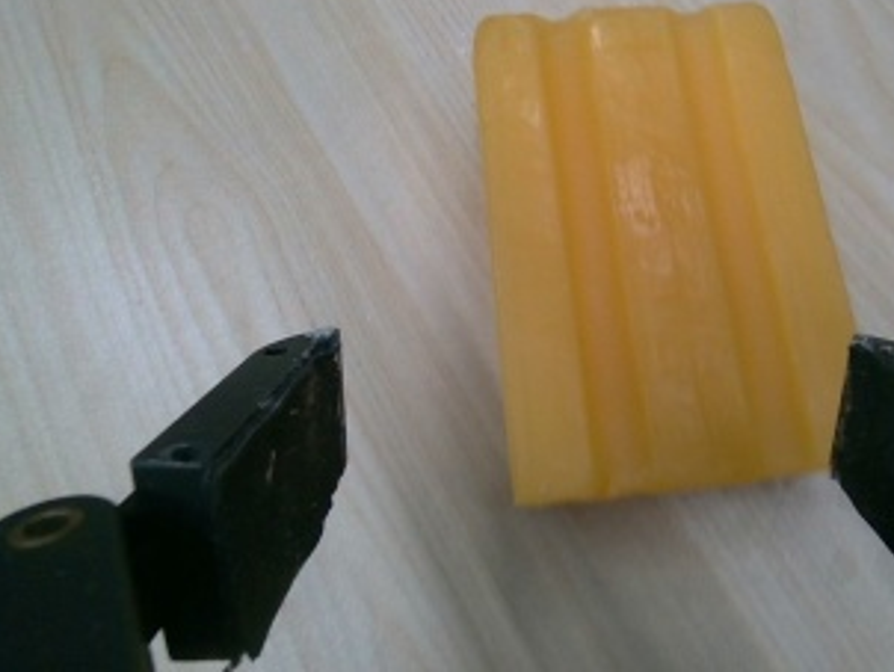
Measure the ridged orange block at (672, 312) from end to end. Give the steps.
Physical span ~ 10.5 cm
Opposite edges: (647, 10), (688, 488)
Span in pixels = sqrt((688 - 647)**2 + (488 - 10)**2) = 480 px
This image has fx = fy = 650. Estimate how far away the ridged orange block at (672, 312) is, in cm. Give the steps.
Depth = focal length * physical span / span in pixels = 650 * 10.5 / 480 = 14.2 cm
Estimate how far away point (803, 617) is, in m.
0.140
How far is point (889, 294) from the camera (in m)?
0.160
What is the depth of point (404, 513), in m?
0.144
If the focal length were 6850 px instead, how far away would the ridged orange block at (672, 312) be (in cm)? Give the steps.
Depth = focal length * physical span / span in pixels = 6850 * 10.5 / 480 = 149.8 cm
